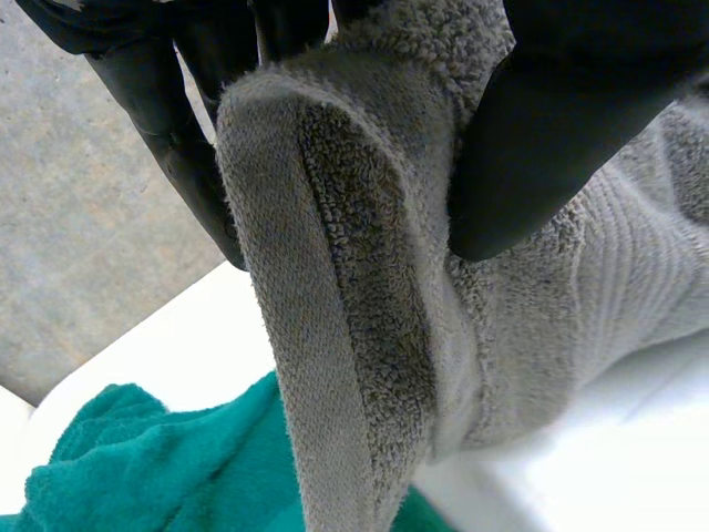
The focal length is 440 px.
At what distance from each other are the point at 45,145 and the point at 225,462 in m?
0.46

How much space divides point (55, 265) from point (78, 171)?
13.3 centimetres

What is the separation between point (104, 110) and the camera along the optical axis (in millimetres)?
543

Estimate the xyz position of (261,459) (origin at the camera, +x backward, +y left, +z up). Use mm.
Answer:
(-312, 67, -137)

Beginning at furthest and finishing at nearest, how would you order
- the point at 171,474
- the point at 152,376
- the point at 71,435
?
1. the point at 152,376
2. the point at 71,435
3. the point at 171,474

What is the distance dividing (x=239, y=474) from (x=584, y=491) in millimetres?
222

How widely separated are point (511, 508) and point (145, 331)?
0.55 metres

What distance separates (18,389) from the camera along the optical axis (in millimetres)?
615

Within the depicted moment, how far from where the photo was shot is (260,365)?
43.2 cm

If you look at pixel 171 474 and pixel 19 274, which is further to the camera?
pixel 19 274

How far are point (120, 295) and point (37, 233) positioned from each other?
131 mm

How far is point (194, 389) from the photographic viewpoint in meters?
0.45

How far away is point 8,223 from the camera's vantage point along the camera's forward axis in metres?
0.55

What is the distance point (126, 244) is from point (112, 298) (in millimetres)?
85

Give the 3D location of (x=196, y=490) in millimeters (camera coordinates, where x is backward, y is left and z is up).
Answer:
(-301, 111, -154)

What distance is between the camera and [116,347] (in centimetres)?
62.8

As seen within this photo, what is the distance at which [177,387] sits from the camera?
1.551 feet

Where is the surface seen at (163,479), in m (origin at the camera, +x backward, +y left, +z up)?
(-0.304, 0.135, -0.148)

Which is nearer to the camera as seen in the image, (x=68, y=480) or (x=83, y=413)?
(x=68, y=480)

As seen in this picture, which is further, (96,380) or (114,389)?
(96,380)

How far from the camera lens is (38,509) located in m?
0.31

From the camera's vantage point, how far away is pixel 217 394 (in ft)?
1.41

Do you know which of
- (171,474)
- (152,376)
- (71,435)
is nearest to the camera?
(171,474)
